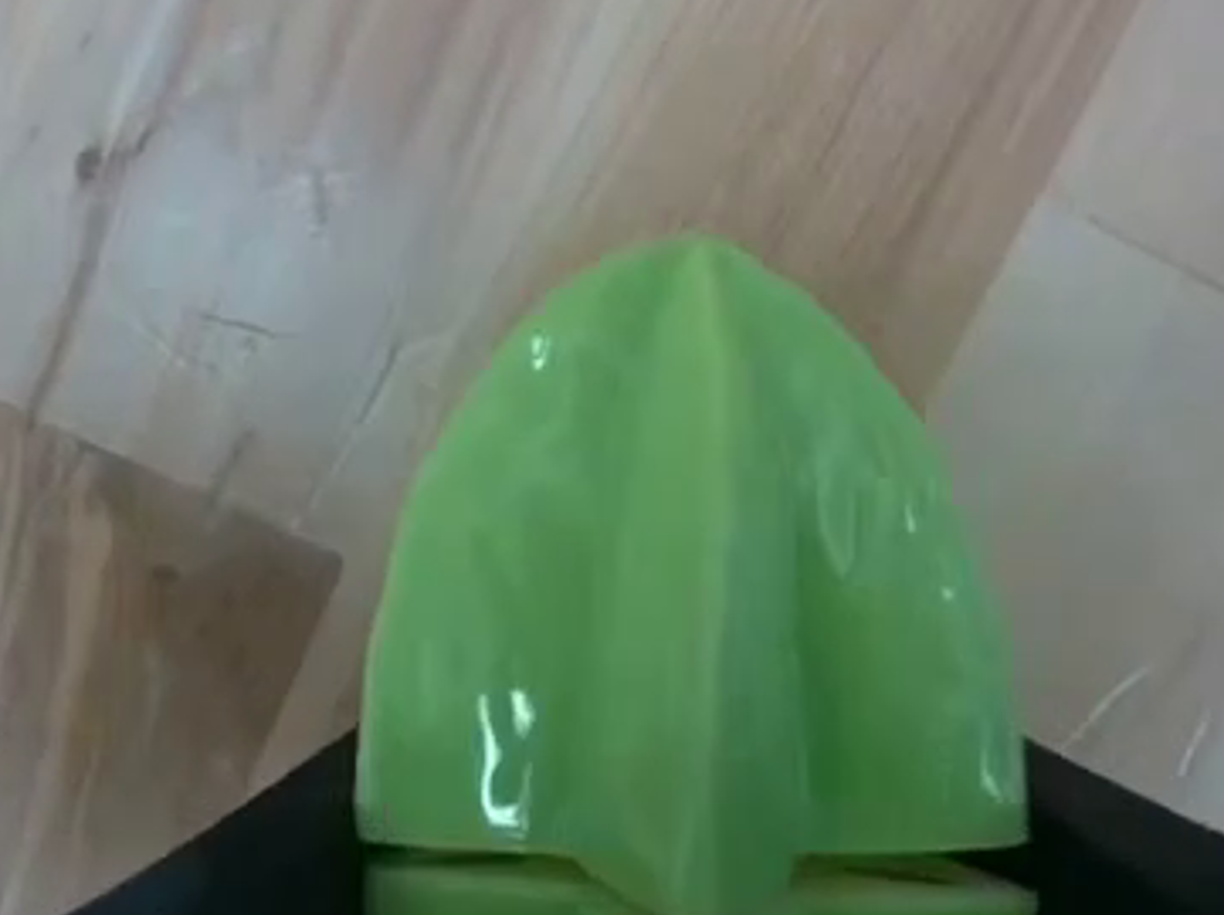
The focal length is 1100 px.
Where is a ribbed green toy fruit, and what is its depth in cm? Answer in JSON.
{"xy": [693, 713], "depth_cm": 7.3}
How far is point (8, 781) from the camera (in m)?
0.11
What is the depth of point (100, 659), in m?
0.11
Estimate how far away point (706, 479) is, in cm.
7.5
